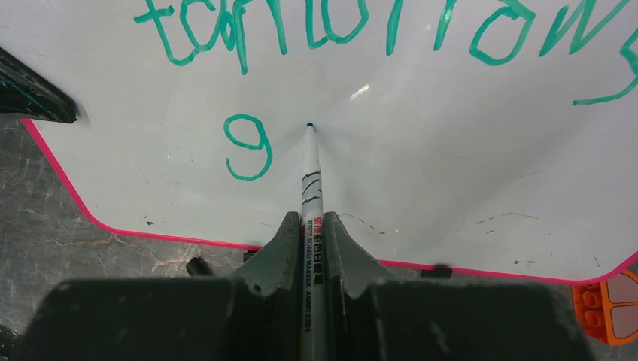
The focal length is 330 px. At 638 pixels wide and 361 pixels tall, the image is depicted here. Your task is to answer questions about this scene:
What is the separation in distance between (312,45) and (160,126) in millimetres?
105

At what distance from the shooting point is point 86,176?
0.749 ft

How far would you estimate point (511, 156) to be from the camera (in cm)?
18.3

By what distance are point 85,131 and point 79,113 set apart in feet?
0.04

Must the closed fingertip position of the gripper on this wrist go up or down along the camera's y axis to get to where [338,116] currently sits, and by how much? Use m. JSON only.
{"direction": "up", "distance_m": 0.053}

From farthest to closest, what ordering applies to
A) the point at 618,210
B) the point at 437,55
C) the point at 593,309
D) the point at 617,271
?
the point at 593,309 > the point at 617,271 > the point at 618,210 > the point at 437,55

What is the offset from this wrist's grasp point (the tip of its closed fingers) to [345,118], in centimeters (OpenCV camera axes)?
(1.7, -5.2, 2.7)

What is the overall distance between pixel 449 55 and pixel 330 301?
0.12 meters

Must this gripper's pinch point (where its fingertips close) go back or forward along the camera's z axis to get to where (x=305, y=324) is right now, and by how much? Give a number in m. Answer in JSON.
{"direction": "back", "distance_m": 0.060}

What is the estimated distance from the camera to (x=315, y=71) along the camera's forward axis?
0.16 metres

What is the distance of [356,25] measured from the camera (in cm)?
14.5

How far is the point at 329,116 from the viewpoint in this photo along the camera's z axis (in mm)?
177

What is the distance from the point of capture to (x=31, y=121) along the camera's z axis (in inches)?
7.86

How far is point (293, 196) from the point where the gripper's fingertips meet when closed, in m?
0.07

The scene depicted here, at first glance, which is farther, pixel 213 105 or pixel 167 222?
pixel 167 222

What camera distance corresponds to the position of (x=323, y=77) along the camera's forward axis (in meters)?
0.16

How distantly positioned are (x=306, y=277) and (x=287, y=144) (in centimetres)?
10.4

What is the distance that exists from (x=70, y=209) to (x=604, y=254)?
43.4 cm

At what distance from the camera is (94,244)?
287mm

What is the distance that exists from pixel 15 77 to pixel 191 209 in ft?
0.40

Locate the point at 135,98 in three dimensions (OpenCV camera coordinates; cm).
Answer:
(-10.3, -4.7, 18.3)

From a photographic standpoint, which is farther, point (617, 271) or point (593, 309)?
point (593, 309)

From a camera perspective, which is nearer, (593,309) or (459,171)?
(459,171)

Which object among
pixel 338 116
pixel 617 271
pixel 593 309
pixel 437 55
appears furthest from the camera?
pixel 593 309

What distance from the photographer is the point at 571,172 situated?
0.19m

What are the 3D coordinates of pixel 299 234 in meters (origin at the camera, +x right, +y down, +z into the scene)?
(-0.007, 0.019, 0.118)

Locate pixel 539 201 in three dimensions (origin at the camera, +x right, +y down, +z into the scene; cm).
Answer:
(14.1, 1.3, 20.4)
